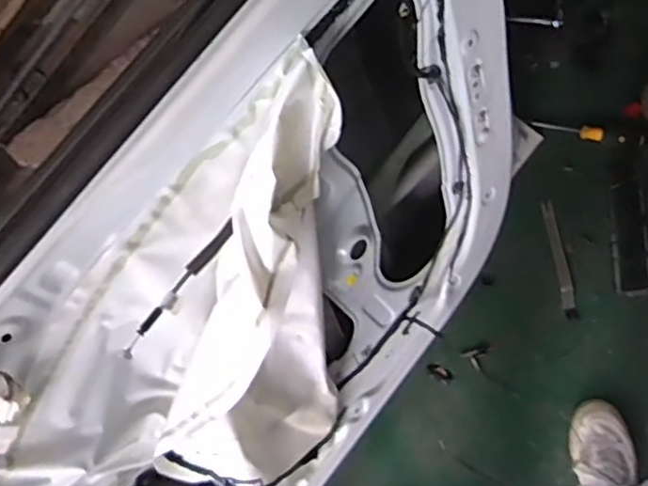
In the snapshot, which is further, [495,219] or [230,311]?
[495,219]

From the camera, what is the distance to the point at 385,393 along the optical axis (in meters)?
0.996

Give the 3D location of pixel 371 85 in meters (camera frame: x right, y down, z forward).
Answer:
(0.064, -0.211, 0.842)

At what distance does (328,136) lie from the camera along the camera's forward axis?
24.17 inches

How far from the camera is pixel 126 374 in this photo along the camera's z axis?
2.243 feet

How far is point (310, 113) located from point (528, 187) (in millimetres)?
664

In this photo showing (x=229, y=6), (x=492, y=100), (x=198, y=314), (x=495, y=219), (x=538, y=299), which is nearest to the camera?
(x=229, y=6)

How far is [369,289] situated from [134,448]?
339 millimetres

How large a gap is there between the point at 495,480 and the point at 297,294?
0.623m

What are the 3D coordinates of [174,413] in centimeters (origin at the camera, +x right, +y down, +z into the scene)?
(-14.9, 17.2, 68.3)

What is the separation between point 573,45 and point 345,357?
748mm

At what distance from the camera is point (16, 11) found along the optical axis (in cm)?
105.1

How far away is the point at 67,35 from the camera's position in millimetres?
1097

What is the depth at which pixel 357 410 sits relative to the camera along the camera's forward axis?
3.206 ft

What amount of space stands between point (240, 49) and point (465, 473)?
0.857 m

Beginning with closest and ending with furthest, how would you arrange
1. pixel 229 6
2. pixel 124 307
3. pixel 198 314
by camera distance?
pixel 229 6 < pixel 124 307 < pixel 198 314

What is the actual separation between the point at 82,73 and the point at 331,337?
602mm

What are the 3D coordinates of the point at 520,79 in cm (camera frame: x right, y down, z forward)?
(37.5, -31.2, 116.9)

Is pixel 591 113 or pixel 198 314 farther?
pixel 591 113

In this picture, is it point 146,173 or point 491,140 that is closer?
point 146,173

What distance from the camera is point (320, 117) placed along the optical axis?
60.5 centimetres

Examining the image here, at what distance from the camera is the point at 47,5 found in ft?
3.490

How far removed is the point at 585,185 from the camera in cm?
114.1
